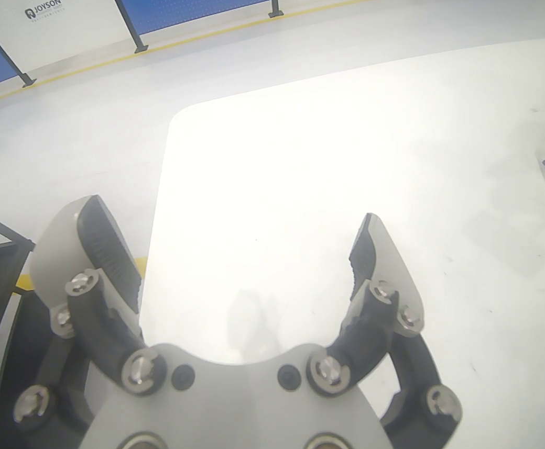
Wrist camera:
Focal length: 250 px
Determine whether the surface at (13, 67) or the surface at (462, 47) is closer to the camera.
the surface at (462, 47)
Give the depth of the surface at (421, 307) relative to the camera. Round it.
9 cm
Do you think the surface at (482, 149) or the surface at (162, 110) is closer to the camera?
the surface at (482, 149)
